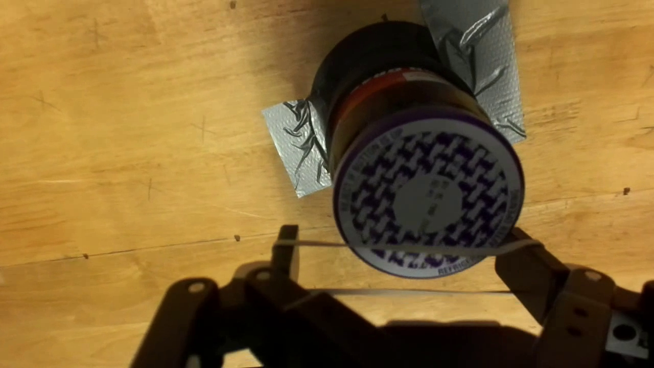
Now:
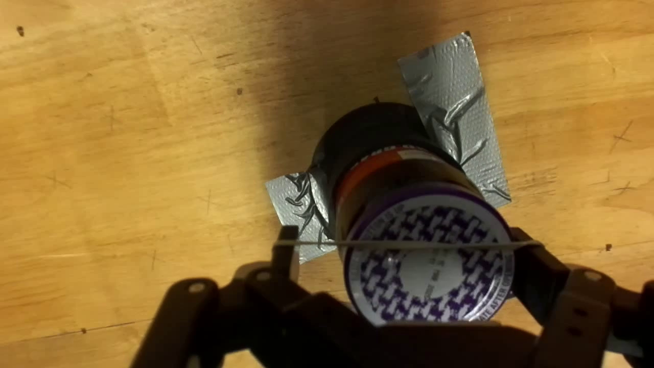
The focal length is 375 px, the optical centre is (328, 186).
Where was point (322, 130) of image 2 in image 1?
[324, 52]
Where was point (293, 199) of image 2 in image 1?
[292, 129]
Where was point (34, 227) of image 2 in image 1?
[28, 151]
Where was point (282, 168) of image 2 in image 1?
[280, 94]
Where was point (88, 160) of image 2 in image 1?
[75, 80]
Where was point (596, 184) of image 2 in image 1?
[622, 122]
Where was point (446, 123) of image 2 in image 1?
[462, 48]
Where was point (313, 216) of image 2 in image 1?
[313, 148]
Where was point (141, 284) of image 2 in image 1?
[139, 213]
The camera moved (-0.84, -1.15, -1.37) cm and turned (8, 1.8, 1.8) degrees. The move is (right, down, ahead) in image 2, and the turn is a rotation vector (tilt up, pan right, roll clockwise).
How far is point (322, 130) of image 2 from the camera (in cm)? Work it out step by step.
Match in image 1: (324, 52)
Lens distortion: small
Corrected for the turn = (324, 52) rotated by (-8, -1.8, -1.8) degrees = (309, 109)
Shift in y = 109 - 130 = -21 px
Pixels from centre = 109 - 186 = -77 px
Depth = (focal length * move down - pixels from centre * move ahead) / shift = (375 * (-1.15) - (-77) * (-1.37)) / (-21) = (-431.25 - 105.49) / (-21) = -536.74 / (-21) = 25.6 cm
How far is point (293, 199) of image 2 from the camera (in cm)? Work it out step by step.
Match in image 1: (292, 129)
Lens distortion: small
Corrected for the turn = (292, 129) rotated by (-8, -1.8, -1.8) degrees = (280, 183)
Shift in y = 183 - 199 = -16 px
Pixels from centre = 183 - 186 = -3 px
Depth = (focal length * move down - pixels from centre * move ahead) / shift = (375 * (-1.15) - (-3) * (-1.37)) / (-16) = (-431.25 - 4.11) / (-16) = -435.36 / (-16) = 27.2 cm
